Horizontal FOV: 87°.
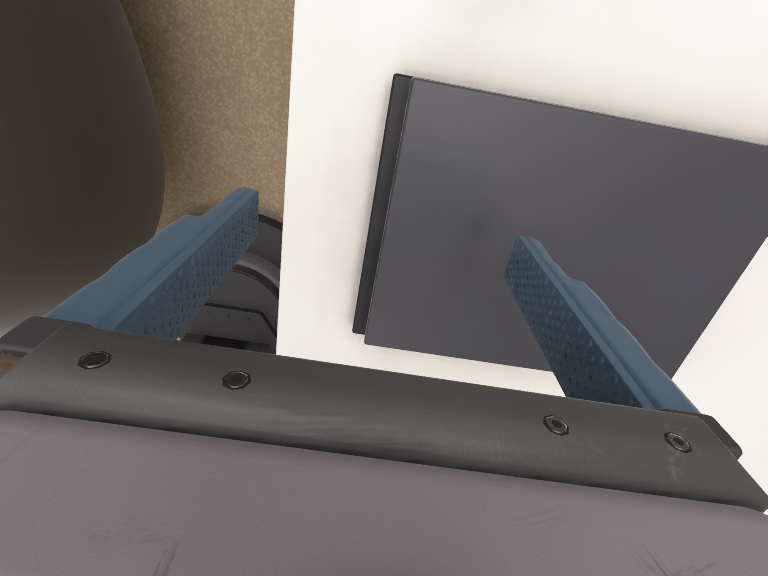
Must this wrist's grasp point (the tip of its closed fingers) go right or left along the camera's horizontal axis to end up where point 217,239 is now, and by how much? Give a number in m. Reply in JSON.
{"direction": "left", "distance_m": 0.063}

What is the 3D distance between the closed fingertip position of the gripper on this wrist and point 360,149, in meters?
0.084

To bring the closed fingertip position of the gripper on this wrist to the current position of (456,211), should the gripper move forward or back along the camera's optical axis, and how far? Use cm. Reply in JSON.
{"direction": "forward", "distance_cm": 4.6}

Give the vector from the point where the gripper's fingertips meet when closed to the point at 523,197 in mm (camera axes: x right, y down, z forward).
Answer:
(83, -28, 41)

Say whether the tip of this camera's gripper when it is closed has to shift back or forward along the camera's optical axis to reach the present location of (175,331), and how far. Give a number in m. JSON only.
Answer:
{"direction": "back", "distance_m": 0.081}

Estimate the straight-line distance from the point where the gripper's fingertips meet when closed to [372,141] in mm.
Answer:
84

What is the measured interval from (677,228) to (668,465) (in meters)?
0.238

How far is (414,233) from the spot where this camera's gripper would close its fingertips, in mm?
57

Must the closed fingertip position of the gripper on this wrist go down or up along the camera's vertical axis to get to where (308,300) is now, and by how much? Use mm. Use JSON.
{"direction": "down", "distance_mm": 36}

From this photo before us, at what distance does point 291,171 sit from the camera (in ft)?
0.879

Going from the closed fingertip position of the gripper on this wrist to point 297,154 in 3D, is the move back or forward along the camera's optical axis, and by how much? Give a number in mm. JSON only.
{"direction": "forward", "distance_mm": 56}

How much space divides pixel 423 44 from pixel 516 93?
62 mm

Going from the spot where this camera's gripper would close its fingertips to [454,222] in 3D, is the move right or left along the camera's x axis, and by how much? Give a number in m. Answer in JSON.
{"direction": "right", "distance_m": 0.043}

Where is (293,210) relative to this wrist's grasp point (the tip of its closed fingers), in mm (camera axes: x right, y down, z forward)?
(-64, -27, 74)

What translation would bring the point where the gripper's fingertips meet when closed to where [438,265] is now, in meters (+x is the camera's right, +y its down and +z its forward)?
(0.035, 0.012, 0.064)

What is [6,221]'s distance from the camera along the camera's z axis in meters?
0.494

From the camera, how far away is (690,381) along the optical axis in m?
0.349

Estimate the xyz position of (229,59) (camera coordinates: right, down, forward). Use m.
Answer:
(-0.329, -0.487, 0.868)

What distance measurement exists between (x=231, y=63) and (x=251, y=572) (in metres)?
1.021

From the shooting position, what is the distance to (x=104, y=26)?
568 millimetres
